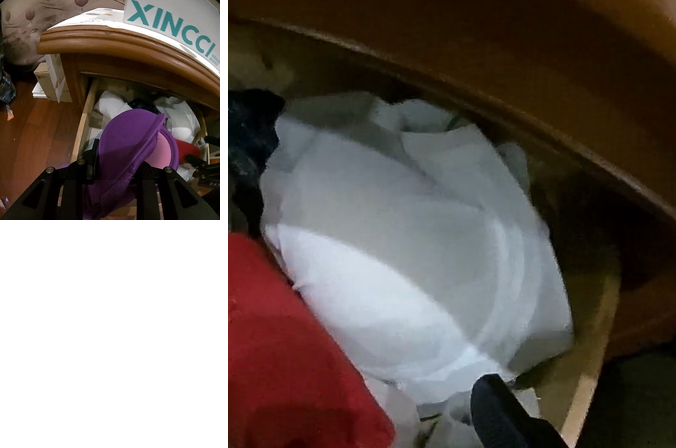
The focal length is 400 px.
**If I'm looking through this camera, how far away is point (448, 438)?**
153 mm

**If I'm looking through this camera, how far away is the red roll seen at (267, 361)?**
121 mm

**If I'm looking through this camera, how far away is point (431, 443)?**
156 mm

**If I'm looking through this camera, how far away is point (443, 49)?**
106 mm

